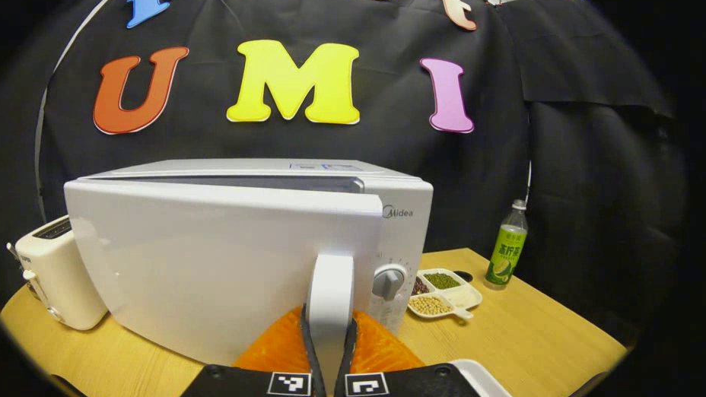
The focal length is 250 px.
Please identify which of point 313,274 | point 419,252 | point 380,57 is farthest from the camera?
point 380,57

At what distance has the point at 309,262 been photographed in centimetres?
13.4

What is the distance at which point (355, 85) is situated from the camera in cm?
58.7

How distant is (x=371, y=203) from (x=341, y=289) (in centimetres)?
5.5

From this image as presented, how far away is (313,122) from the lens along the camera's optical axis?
0.57m

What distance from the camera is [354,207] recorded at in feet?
0.43

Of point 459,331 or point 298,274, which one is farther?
point 459,331

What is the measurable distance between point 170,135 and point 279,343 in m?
0.60

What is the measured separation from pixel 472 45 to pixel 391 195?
0.87 meters

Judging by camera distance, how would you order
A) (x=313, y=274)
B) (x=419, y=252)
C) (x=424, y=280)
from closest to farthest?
(x=313, y=274), (x=419, y=252), (x=424, y=280)

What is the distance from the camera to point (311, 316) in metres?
0.10

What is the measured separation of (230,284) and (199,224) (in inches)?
1.92

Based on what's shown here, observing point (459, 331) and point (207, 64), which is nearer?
point (459, 331)

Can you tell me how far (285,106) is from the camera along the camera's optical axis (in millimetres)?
541

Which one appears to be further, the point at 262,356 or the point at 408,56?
the point at 408,56

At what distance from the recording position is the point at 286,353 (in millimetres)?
80

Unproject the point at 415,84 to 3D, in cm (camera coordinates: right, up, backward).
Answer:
(18.8, 37.9, -62.4)

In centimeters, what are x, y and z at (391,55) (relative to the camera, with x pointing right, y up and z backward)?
(12.3, 48.5, -60.3)

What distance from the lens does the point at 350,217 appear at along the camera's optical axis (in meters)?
0.13

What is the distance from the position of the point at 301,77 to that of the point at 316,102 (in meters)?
0.09

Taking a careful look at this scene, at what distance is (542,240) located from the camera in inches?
26.04

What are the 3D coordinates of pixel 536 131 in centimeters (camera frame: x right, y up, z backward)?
(68.2, 28.2, -67.5)

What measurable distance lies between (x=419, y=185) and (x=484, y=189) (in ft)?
2.02
